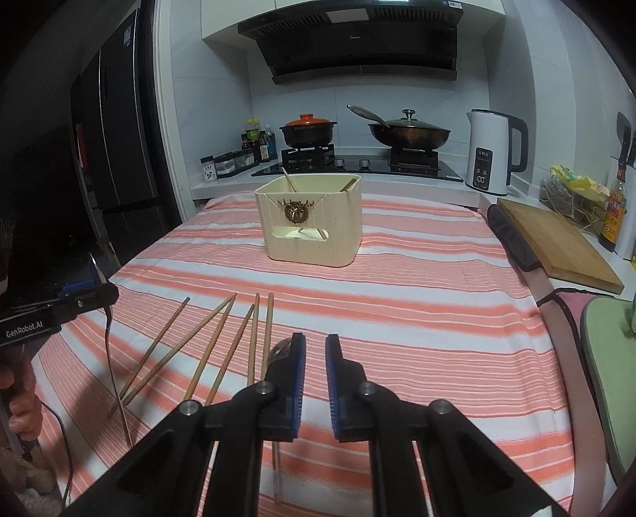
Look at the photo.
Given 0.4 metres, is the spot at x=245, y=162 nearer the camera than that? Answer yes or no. no
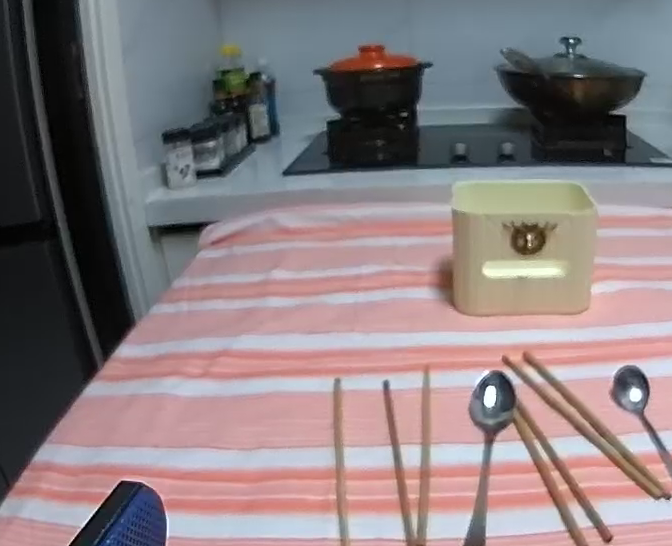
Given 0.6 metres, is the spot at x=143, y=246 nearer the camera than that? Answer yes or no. no
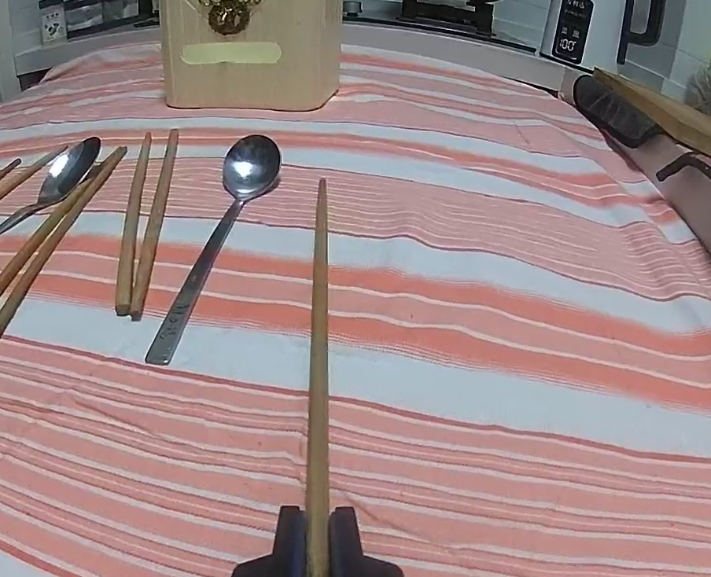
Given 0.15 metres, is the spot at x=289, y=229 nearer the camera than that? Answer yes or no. no
